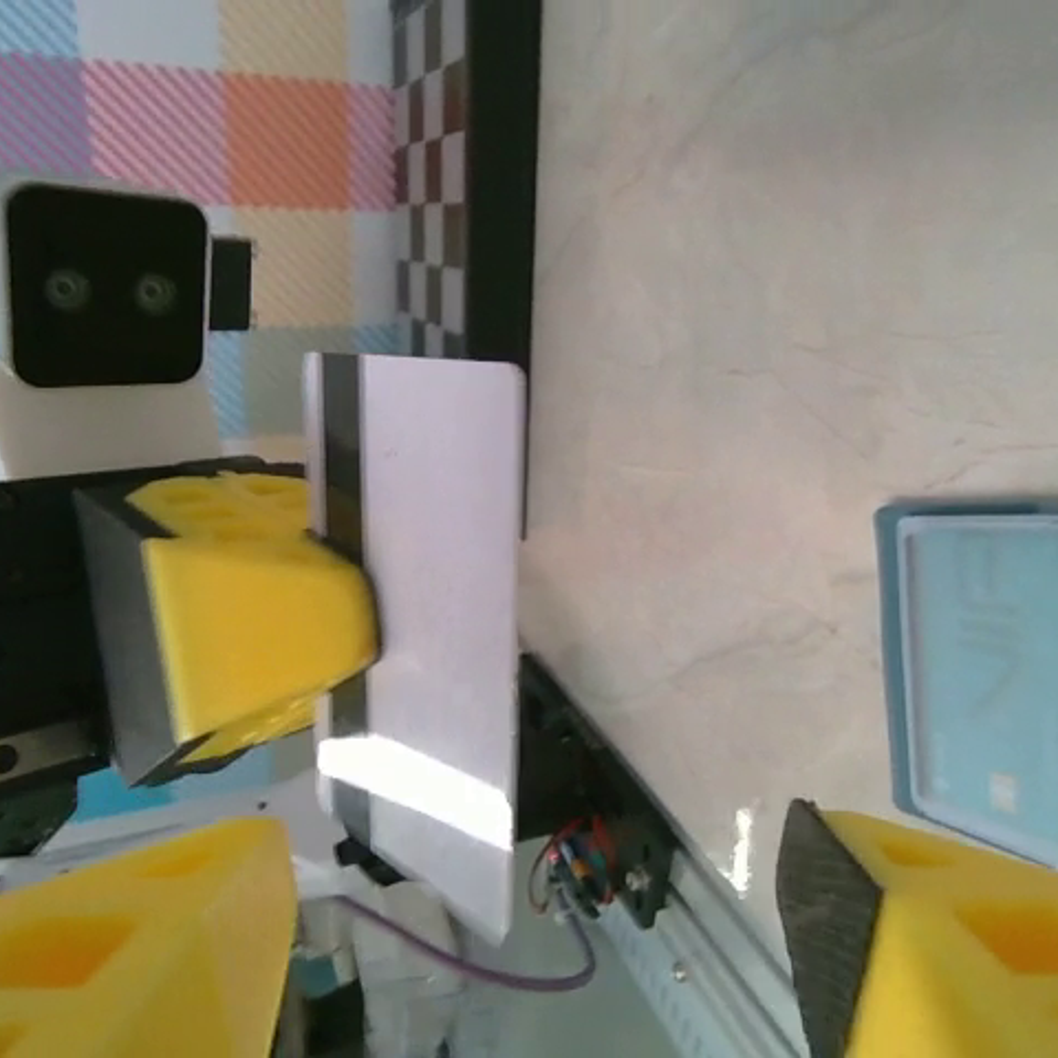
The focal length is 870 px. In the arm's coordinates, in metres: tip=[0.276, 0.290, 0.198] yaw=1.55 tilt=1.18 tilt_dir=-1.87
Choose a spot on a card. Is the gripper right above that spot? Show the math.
Card: at (437, 596)
Going straight down, the gripper lands: right of the picture
Offset right in the picture ≈ -0.044 m
Offset up in the picture ≈ 0.017 m
Picture right, in the arm's axes = (cos(yaw), sin(yaw)) = (cos(1.55), sin(1.55)) = (0.021, 1.000)
Picture up, in the arm's axes = (-sin(yaw), cos(yaw)) = (-1.000, 0.021)
Move = offset right · picture right + offset up · picture up = -0.044 · (0.021, 1.000) + 0.017 · (-1.000, 0.021) = (-0.018, -0.044) m
Goal = tip + move = (0.276, 0.290) + (-0.018, -0.044) = (0.258, 0.246) m
Length of the move = √((-0.018)² + (-0.044)²) = 0.048 m
Lined up (within 0.02 m)? 0.048 ≥ 0.02, so no
